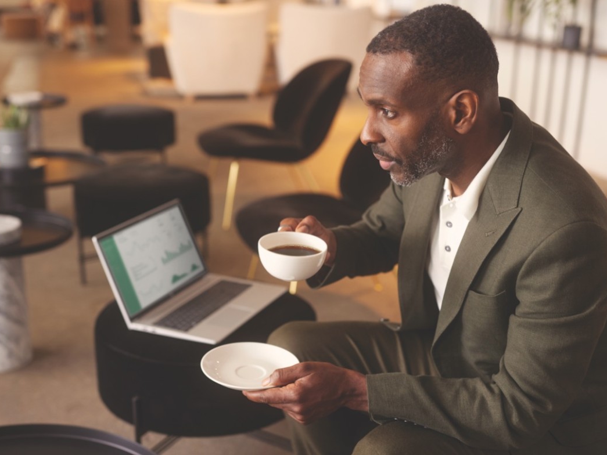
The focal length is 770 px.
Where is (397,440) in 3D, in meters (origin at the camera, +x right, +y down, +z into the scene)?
(0.18, 0.41, 1.47)

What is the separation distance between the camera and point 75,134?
680cm

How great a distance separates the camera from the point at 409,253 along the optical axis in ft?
5.97

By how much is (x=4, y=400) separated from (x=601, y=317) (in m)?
2.07

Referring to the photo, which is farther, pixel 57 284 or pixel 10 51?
pixel 10 51

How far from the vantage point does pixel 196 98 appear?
8.58 metres

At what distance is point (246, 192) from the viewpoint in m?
5.06

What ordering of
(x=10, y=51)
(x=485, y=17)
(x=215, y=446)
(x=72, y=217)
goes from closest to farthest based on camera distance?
(x=215, y=446)
(x=72, y=217)
(x=485, y=17)
(x=10, y=51)

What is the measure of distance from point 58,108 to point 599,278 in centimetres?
729

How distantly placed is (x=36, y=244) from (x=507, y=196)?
176cm

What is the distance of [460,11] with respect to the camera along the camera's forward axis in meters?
1.50

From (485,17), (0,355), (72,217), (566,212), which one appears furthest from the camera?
(485,17)

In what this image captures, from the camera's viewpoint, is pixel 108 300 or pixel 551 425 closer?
pixel 551 425

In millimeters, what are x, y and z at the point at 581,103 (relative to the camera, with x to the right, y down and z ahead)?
(2044, -914, 5712)

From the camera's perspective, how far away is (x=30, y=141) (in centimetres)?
545

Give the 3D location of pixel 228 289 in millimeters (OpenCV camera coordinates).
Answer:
(-235, 196, 2401)

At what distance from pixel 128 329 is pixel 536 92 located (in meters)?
4.95

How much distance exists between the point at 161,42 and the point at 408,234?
846cm

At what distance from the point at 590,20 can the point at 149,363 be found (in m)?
4.71

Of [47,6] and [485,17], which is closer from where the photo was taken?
[485,17]

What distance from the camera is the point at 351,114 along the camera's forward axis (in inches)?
310

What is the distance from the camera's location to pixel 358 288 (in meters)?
3.66

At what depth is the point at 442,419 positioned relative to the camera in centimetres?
147
